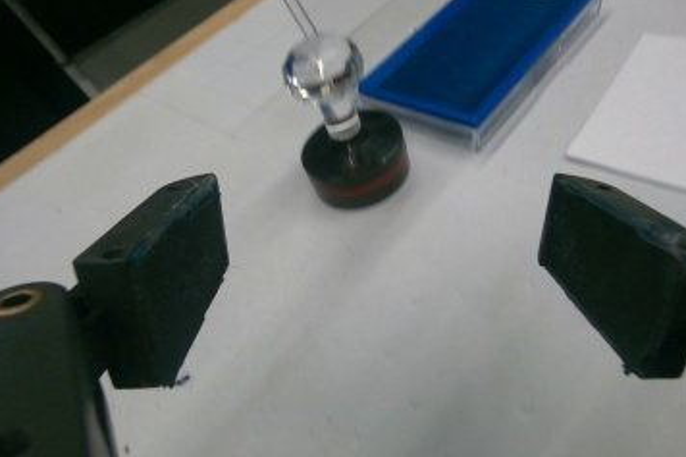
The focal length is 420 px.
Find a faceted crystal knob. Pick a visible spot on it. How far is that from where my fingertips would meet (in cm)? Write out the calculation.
Where the fingertips would meet: at (381, 208), depth ≈ 10.8 cm
Faceted crystal knob: at (324, 60), depth ≈ 17.0 cm
Ahead = object depth - fingertip depth = 17.0 - 10.8 = 6.2 cm
Right of the fingertips ≈ -2.0 cm
Down from the fingertips ≈ -6.3 cm
Total distance = sqrt(ahead^2 + right^2 + down^2) = sqrt(6.2^2 + (-2.0)^2 + (-6.3)^2) = 9.1 cm
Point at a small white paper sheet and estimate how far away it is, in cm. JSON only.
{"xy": [675, 132], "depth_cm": 18.7}
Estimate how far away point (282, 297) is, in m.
0.189
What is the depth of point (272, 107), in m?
0.291
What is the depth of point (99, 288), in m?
0.067
